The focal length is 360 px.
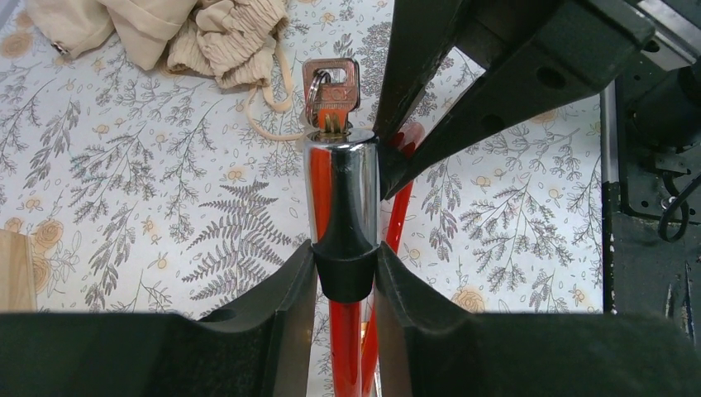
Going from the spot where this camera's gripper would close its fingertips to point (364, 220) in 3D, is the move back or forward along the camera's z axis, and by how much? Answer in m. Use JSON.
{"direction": "back", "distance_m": 0.031}

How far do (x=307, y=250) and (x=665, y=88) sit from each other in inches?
14.56

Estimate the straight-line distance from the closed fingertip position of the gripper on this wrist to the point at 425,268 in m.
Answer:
0.191

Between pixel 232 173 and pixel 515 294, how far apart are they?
0.955 feet

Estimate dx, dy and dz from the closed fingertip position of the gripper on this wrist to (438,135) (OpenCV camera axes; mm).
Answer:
(36, -45, -9)

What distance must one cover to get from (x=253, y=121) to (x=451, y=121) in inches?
11.24

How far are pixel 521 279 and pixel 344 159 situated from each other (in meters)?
0.272

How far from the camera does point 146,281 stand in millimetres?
327

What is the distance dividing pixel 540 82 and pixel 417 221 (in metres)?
0.247

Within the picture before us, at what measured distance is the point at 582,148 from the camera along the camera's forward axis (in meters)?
0.355

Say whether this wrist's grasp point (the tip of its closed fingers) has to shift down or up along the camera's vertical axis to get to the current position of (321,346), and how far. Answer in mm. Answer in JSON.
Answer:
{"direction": "down", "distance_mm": 105}

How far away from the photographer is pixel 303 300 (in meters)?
0.097

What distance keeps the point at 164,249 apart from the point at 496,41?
327mm

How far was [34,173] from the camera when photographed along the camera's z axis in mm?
367

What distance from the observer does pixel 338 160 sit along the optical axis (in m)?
0.108

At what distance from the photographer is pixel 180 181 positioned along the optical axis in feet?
1.176

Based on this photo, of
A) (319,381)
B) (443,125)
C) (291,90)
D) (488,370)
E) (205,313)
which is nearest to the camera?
(488,370)

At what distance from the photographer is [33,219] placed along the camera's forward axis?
351 mm

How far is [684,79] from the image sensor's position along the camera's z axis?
29.8 centimetres

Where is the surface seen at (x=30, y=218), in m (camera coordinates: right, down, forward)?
(-0.322, 0.016, 0.351)

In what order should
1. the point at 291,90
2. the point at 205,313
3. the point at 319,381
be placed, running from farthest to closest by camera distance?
the point at 291,90 → the point at 205,313 → the point at 319,381

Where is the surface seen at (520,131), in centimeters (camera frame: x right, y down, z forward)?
(17.3, -7.3, 36.3)

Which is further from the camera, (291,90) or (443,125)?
(291,90)

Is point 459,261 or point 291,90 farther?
point 291,90

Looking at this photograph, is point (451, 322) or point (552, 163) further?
point (552, 163)

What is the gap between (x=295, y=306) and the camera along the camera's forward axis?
8.4 cm

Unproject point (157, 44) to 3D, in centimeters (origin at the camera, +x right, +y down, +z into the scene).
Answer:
(-20.5, -16.7, 37.1)
